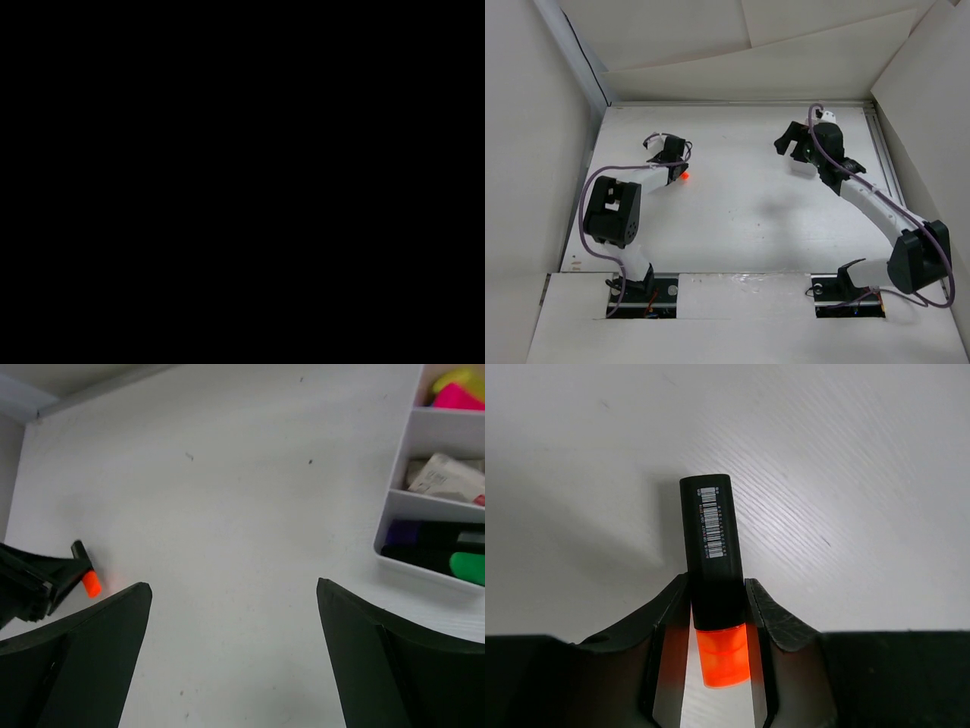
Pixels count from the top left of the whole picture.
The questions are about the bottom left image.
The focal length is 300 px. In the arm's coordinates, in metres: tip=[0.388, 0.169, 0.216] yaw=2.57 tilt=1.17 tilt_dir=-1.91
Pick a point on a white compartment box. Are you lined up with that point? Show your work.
White compartment box: pixel (401, 500)
Spot straight below the gripper: (327, 604)
Offset right in the picture ≈ 0.082 m
Offset up in the picture ≈ 0.070 m
Picture right, in the arm's axes = (cos(yaw), sin(yaw)) = (cos(2.57), sin(2.57)) = (-0.841, 0.541)
Picture up, in the arm's axes = (-sin(yaw), cos(yaw)) = (-0.541, -0.841)
Move = offset right * picture right + offset up * picture up = 0.082 * (-0.841, 0.541) + 0.070 * (-0.541, -0.841) = (-0.107, -0.015) m
New position = tip + move = (0.388, 0.169) + (-0.107, -0.015) = (0.281, 0.154) m
Length of the move = sqrt((-0.107)^2 + (-0.015)^2) = 0.108 m
Lined up (within 0.02 m)? 0.108 >= 0.02, so no
